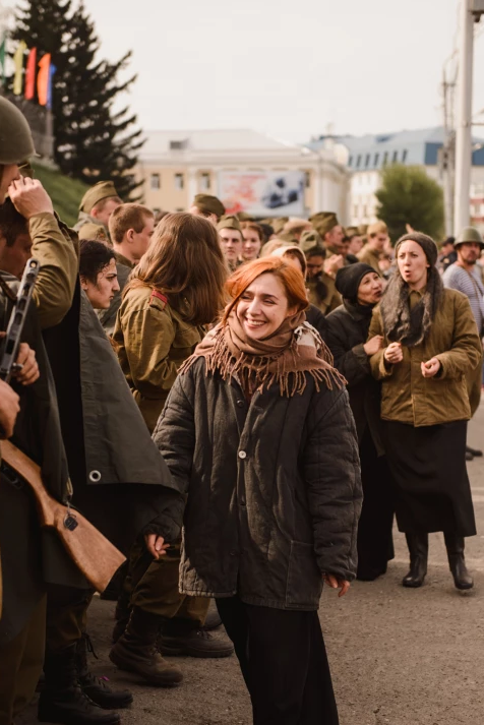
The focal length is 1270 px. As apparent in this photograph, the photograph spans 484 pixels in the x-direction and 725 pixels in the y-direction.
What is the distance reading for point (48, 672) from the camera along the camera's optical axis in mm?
4920

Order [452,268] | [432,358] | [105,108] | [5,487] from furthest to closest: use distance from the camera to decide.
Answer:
1. [105,108]
2. [452,268]
3. [432,358]
4. [5,487]

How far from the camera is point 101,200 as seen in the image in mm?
9427

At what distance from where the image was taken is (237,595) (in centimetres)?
425

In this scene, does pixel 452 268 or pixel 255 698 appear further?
pixel 452 268

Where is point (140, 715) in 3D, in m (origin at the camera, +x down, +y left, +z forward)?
(1.42, 0.41, 5.10)

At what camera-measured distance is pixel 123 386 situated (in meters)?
4.19

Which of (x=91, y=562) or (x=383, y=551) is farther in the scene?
(x=383, y=551)

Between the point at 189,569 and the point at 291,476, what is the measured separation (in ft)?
1.56

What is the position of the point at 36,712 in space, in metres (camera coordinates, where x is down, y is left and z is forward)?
(1.40, 0.83, 5.08)

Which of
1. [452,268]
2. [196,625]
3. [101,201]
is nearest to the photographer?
[196,625]

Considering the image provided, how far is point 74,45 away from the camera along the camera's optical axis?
209ft

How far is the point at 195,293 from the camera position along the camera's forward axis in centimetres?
567

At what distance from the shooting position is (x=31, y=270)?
11.7 ft

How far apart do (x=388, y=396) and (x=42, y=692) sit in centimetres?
320

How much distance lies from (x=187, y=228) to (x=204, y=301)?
34 centimetres

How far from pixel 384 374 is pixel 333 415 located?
3.21 metres

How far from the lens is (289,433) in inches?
165

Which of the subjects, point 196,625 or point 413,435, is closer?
point 196,625

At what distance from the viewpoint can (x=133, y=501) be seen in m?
4.19

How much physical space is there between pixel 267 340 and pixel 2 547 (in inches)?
45.1

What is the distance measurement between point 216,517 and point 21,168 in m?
1.33

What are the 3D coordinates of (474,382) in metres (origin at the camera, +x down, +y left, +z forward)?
(0.14, -1.65, 9.01)
